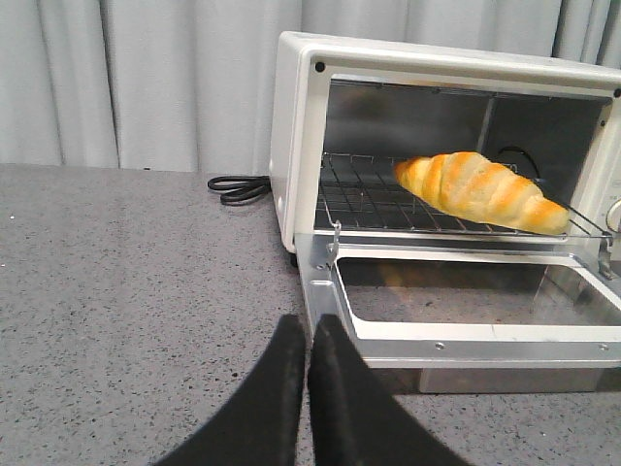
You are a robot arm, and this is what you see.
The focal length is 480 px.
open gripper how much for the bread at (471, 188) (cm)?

5.4 centimetres

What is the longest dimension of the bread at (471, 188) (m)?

0.153 metres

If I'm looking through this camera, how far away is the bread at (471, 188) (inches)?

15.8 inches

